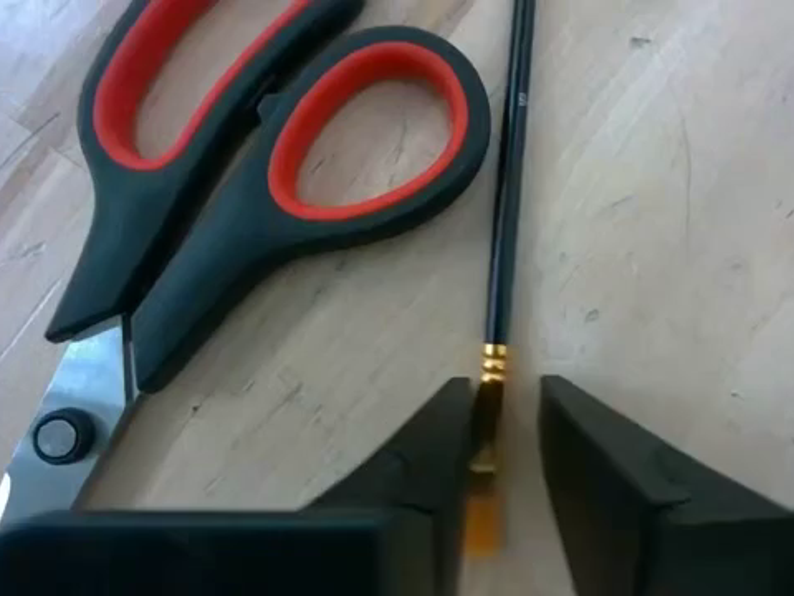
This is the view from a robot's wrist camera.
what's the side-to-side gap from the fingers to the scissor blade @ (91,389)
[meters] left 0.082
